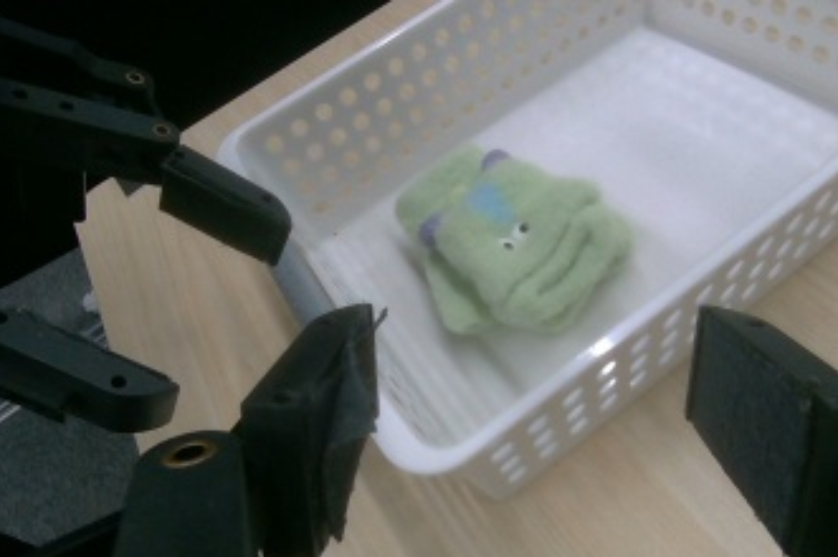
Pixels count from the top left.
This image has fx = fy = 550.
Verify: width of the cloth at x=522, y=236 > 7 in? no
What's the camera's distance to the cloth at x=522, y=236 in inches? approx. 9.6 in
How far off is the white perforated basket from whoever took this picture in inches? approx. 11.8 in
